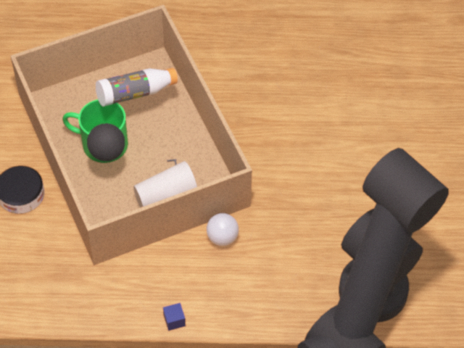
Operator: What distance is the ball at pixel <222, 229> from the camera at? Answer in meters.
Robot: Close to 2.3 metres.
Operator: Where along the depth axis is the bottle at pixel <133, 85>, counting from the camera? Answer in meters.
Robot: Depth: 2.4 metres.
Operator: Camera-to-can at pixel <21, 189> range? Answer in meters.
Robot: I'd say 2.4 metres.
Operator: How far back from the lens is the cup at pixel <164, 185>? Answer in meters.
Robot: I'd estimate 2.3 metres.
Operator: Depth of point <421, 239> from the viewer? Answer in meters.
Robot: It's about 2.4 metres away.
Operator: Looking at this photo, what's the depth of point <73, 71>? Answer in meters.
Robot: Roughly 2.5 metres.
